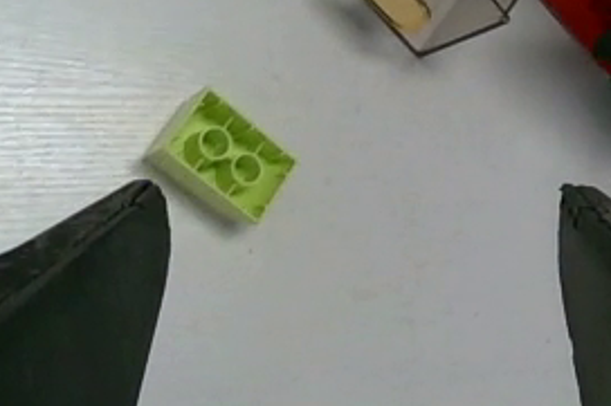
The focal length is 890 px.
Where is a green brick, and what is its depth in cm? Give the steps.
Location: (212, 151)
Opposite edges: (195, 196), (250, 122)
Size in pixels = sqrt((250 - 195)^2 + (196 - 122)^2) = 92 px
Real size ≈ 3.6 cm
Depth = focal length * real size / size in pixels = 890 * 3.6 / 92 = 34.8 cm
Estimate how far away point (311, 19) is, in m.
0.398
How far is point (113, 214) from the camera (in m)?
0.124
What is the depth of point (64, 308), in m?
0.103
